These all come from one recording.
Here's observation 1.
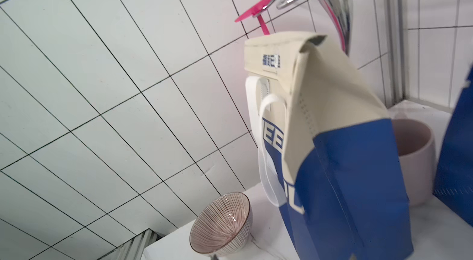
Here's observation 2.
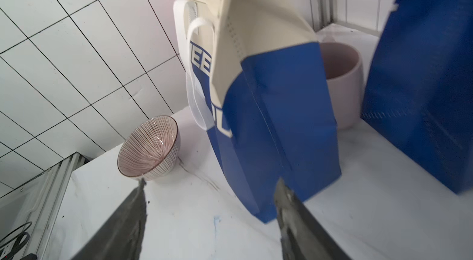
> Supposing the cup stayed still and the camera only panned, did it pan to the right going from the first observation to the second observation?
Yes
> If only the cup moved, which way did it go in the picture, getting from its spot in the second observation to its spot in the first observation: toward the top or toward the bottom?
Toward the bottom
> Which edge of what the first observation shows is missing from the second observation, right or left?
Left
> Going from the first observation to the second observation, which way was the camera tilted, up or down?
Down
